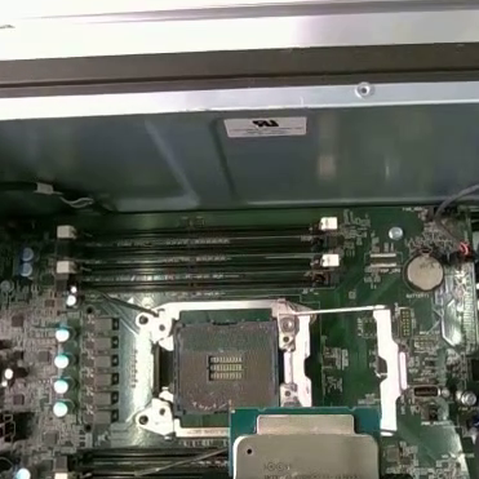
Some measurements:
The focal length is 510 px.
Measured point to point, the green circuit board at (376, 243) and the chip at (226, 363) are 4.3in apart.
Measured across, the chip at (226, 363) comes to 2.3in.
